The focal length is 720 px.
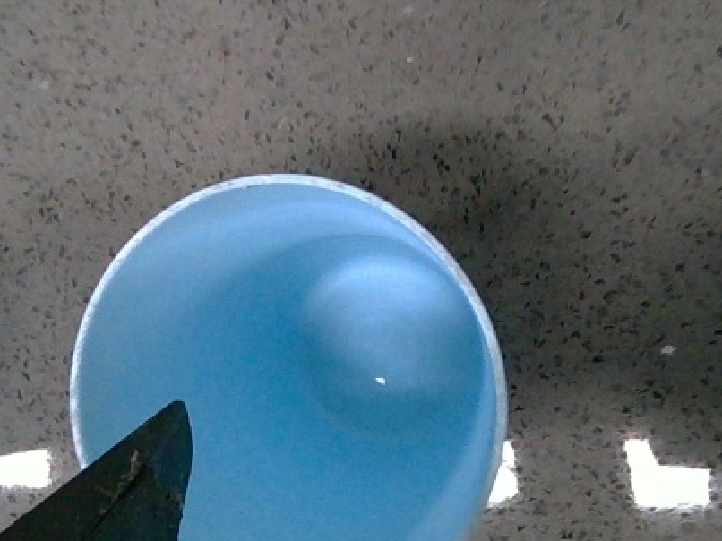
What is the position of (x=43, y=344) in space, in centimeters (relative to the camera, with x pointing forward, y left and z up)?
(22.1, 9.5, -2.2)

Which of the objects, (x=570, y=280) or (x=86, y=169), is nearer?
(x=570, y=280)

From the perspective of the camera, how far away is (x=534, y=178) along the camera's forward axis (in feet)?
0.614

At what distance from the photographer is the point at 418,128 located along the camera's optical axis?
0.195m

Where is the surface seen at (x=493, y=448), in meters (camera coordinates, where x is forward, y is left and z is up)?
(0.113, -0.021, -0.028)

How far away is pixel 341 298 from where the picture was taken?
19.8 cm

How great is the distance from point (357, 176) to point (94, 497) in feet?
0.432

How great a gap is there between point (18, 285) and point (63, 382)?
0.033 metres

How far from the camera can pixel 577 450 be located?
0.184 m

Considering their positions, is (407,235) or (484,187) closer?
(407,235)

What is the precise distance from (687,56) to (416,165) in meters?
0.076

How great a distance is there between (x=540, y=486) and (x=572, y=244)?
0.064 m

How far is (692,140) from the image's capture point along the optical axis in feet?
0.584

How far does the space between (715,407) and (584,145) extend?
7.5cm

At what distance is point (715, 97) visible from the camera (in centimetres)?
17.7

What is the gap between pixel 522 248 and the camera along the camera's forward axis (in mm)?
188

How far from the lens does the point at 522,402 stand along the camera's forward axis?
7.36 inches

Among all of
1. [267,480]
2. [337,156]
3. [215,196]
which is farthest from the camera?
[337,156]

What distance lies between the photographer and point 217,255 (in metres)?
0.144

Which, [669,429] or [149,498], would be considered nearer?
[149,498]

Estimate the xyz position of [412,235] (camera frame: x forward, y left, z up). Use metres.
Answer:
(0.118, -0.009, 0.006)

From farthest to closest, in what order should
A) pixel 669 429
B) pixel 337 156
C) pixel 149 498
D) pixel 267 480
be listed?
1. pixel 337 156
2. pixel 669 429
3. pixel 267 480
4. pixel 149 498

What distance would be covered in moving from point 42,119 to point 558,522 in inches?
7.48
